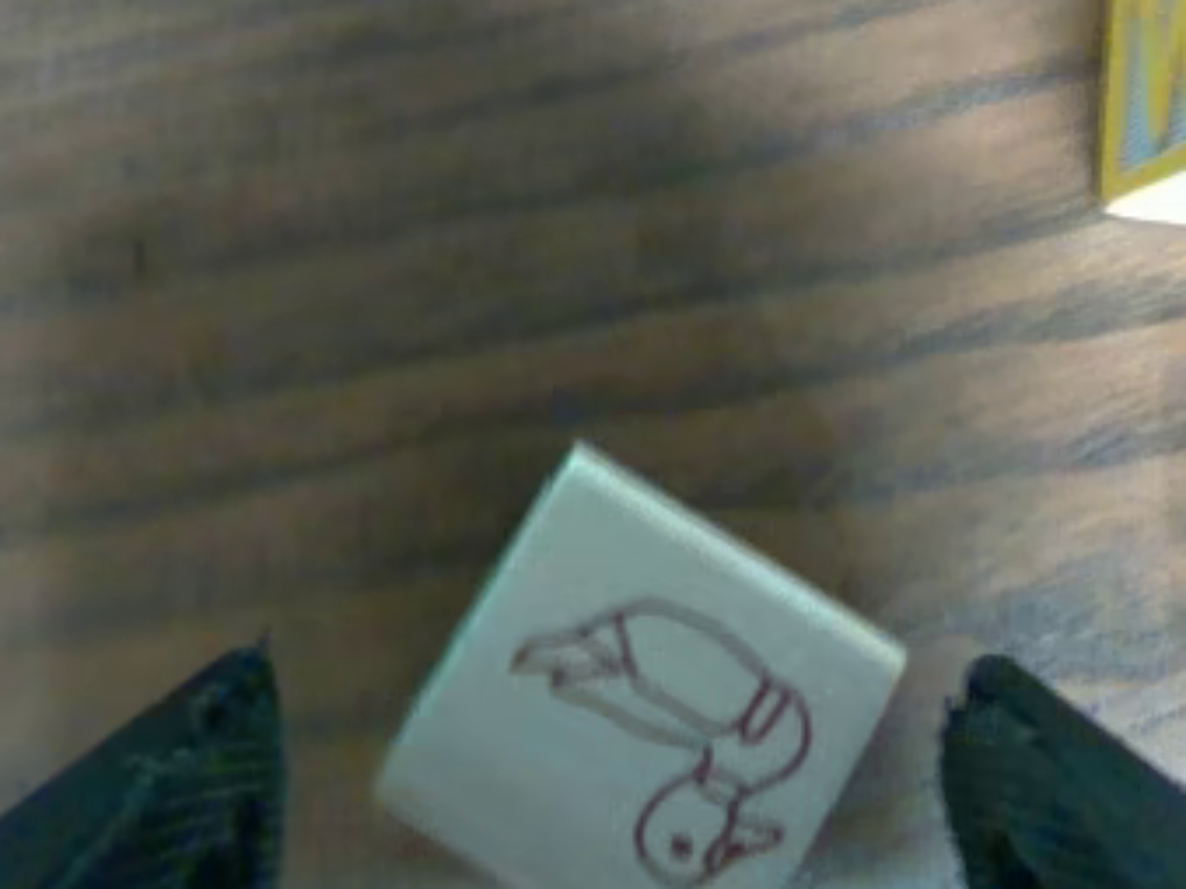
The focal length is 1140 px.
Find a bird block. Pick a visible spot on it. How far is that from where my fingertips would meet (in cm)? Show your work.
Where the fingertips would meet: pixel (605, 716), depth ≈ 9.5 cm
Bird block: pixel (634, 733), depth ≈ 8.4 cm
Ahead = object depth - fingertip depth = 8.4 - 9.5 = -1.1 cm
Right of the fingertips ≈ 0.2 cm
Down from the fingertips ≈ -0.3 cm
Distance = sqrt(ahead^2 + right^2 + down^2) = sqrt((-1.1)^2 + 0.2^2 + (-0.3)^2) = 1.2 cm
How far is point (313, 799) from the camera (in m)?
0.111
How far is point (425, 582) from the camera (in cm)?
11.4
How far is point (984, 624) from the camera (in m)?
0.116
